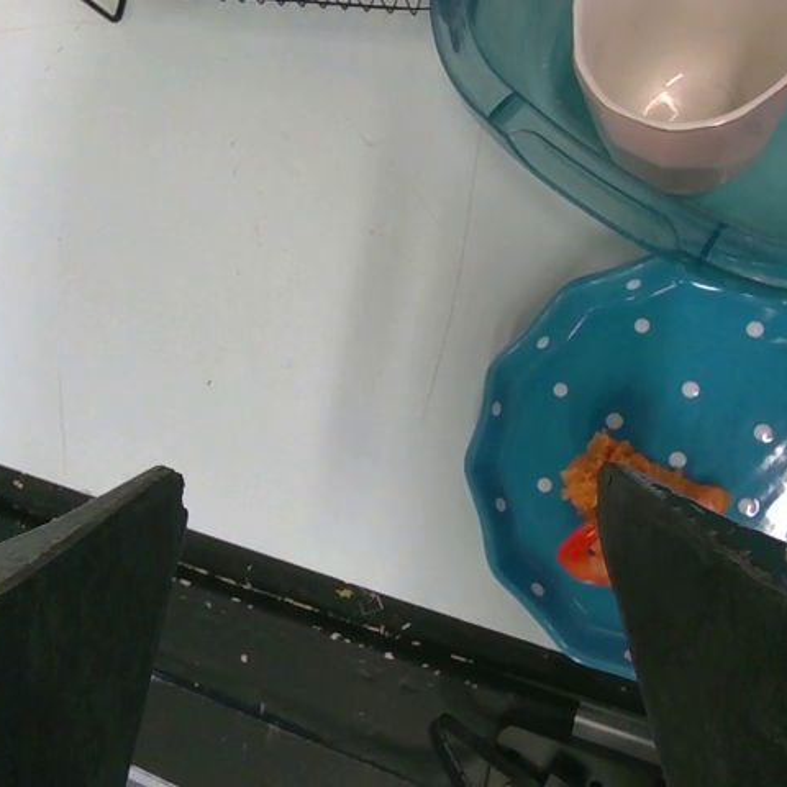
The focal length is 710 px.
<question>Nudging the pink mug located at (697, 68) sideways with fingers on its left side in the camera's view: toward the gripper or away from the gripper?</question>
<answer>away from the gripper</answer>
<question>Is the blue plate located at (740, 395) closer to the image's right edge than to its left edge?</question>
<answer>yes</answer>
